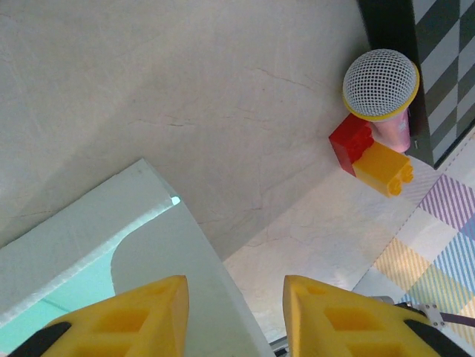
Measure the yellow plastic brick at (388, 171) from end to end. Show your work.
Physical size ~ 4.6 cm
Edges: (362, 155), (406, 182)
Size in pixels = sqrt((406 - 362)**2 + (182 - 155)**2) = 52 px
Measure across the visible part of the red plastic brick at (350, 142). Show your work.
Physical size ~ 3.3 cm
Edges: (332, 133), (364, 150)
Size in pixels = sqrt((364 - 332)**2 + (150 - 133)**2) = 36 px
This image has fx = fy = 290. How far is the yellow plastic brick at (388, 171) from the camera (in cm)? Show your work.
Depth = focal length * physical size / size in pixels = 290 * 4.6 / 52 = 25.7 cm
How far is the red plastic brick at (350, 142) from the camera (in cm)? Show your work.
Depth = focal length * physical size / size in pixels = 290 * 3.3 / 36 = 26.6 cm
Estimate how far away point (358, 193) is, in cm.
37.7
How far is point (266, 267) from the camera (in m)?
0.341
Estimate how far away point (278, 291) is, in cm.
40.5
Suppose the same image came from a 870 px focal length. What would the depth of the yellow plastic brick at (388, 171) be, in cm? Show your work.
Depth = focal length * physical size / size in pixels = 870 * 4.6 / 52 = 77.0 cm
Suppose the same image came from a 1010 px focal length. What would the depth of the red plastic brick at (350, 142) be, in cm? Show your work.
Depth = focal length * physical size / size in pixels = 1010 * 3.3 / 36 = 92.6 cm
